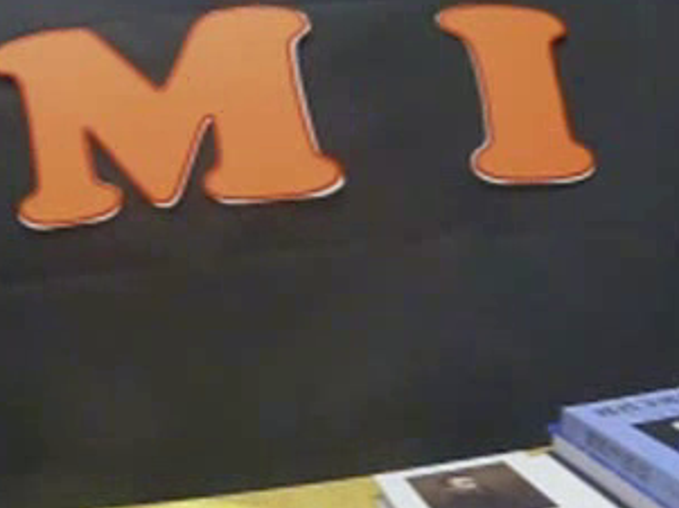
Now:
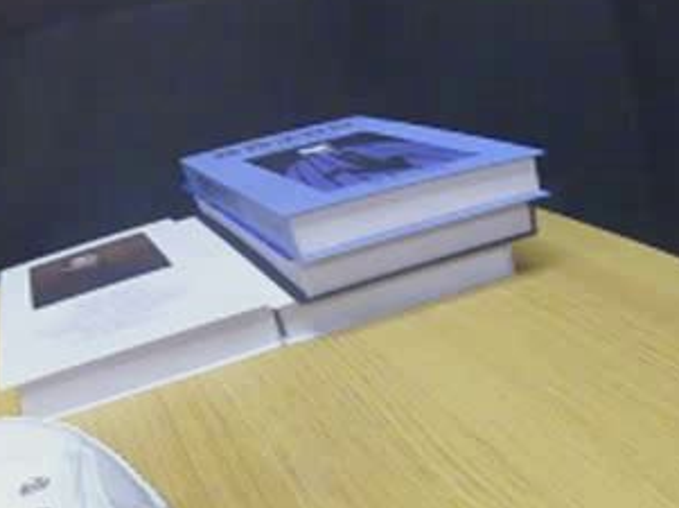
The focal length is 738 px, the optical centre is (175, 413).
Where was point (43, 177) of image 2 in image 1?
[398, 379]
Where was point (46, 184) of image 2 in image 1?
[393, 388]
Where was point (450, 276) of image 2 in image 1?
out of view
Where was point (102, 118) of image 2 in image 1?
[461, 336]
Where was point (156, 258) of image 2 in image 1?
[537, 495]
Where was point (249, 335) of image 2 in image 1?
out of view
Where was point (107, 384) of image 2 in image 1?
out of view
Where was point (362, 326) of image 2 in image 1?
out of view
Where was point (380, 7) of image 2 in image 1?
out of view
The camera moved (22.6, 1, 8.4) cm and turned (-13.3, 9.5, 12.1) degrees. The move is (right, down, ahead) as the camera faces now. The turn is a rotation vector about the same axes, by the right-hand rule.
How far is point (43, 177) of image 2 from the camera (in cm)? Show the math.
In image 1: (398, 379)
Lens distortion: too large to triangulate
Depth by eye: about 74.2 cm
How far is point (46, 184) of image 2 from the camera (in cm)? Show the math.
In image 1: (393, 388)
Lens distortion: too large to triangulate
Depth by eye: about 74.7 cm
